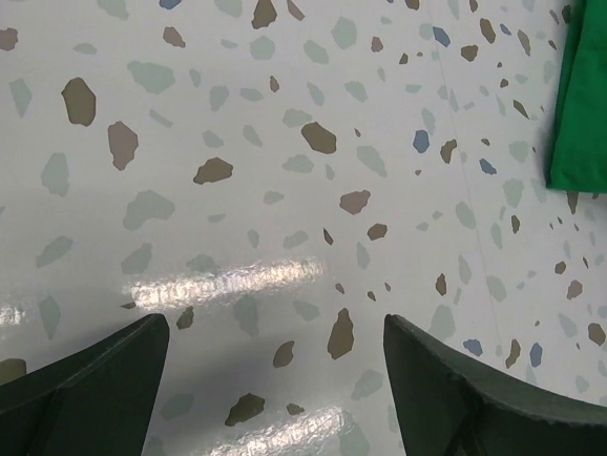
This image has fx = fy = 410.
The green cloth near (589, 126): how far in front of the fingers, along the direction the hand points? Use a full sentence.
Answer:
Projected onto the approach axis, the distance from the fingertips to the green cloth comes to 7.5 inches.
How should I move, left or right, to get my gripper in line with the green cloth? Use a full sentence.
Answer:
For alignment with the green cloth, the direction of travel is right.
